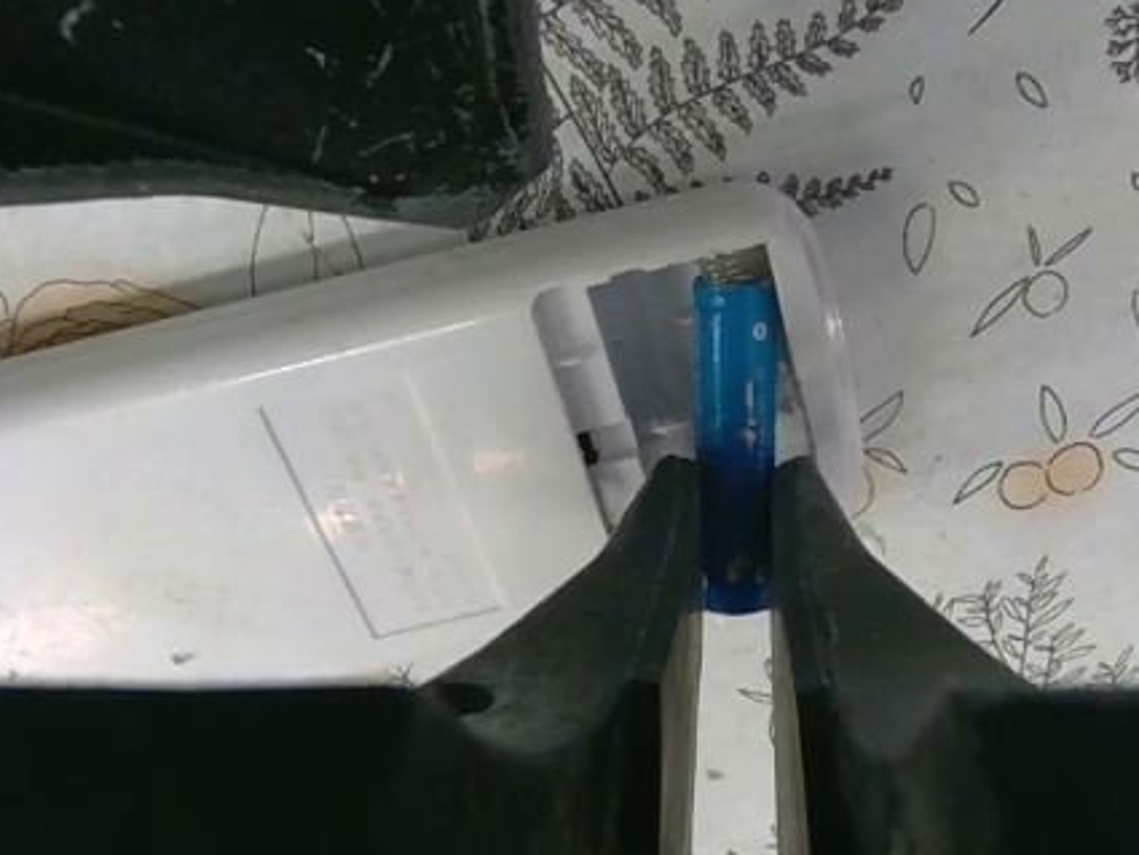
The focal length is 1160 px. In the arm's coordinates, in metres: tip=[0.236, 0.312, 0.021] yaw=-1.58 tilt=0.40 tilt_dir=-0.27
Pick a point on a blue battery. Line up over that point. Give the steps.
Blue battery: at (735, 306)
Spot straight below the gripper: (736, 474)
Offset right in the image ≈ 0.000 m
Offset up in the image ≈ 0.027 m
Image right, in the arm's axes = (cos(yaw), sin(yaw)) = (cos(-1.58), sin(-1.58)) = (-0.009, -1.000)
Image up, in the arm's axes = (-sin(yaw), cos(yaw)) = (1.000, -0.009)
Move = offset right * image right + offset up * image up = 0.000 * (-0.009, -1.000) + 0.027 * (1.000, -0.009) = (0.027, 0.000) m
New position = tip + move = (0.236, 0.312) + (0.027, 0.000) = (0.263, 0.312) m
Distance to move = sqrt(0.027^2 + 0.000^2) = 0.027 m
Lined up to begin with (within 0.02 m)? 0.027 >= 0.02, so no
